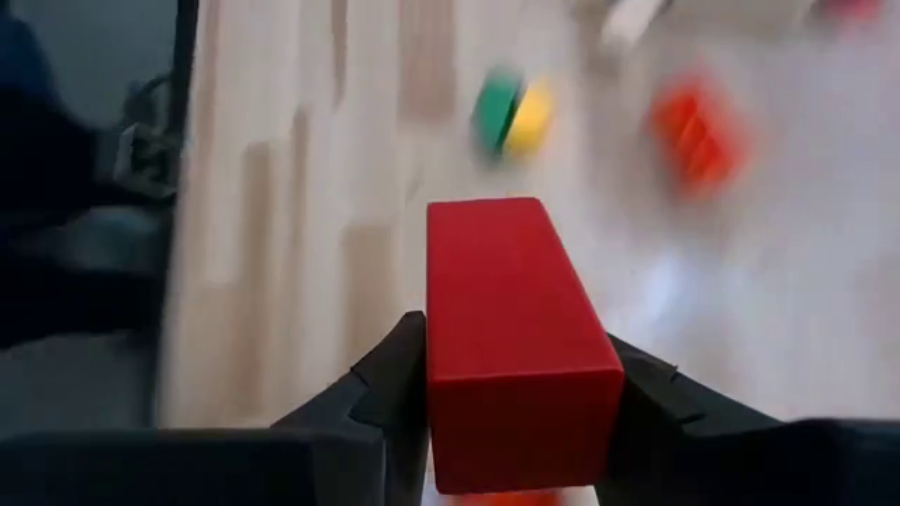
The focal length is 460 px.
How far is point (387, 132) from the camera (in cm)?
34.9
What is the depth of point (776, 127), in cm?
29.6
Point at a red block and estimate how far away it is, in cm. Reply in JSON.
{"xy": [526, 377], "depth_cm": 6.9}
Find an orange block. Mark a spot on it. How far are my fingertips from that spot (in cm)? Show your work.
Where the fingertips would meet: pixel (503, 334), depth ≈ 10.9 cm
Orange block: pixel (695, 125), depth ≈ 28.7 cm
Forward = object depth - fingertip depth = 28.7 - 10.9 = 17.8 cm
Right of the fingertips ≈ 13.8 cm
Down from the fingertips ≈ -10.1 cm
Distance = sqrt(forward^2 + right^2 + down^2) = sqrt(17.8^2 + 13.8^2 + (-10.1)^2) = 24.7 cm
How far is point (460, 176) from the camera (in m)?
0.331
